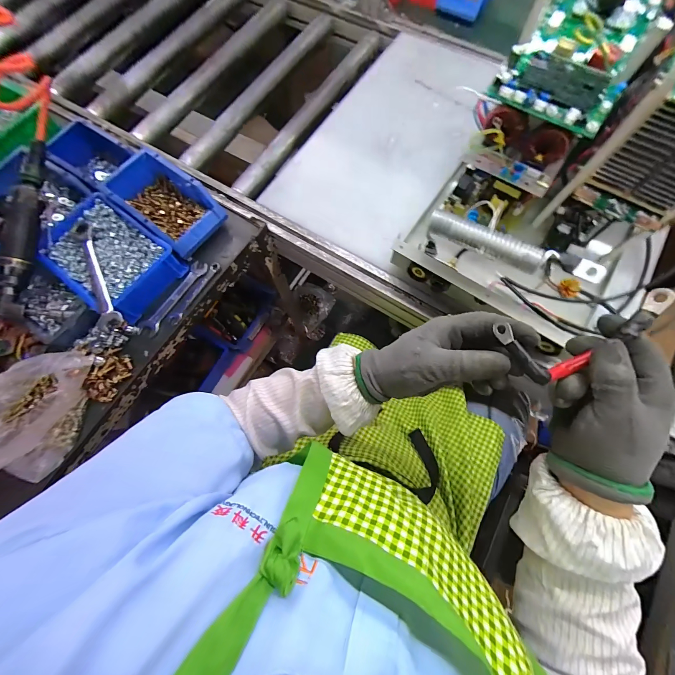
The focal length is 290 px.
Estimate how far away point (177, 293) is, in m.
0.510
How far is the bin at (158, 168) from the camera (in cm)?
53.2
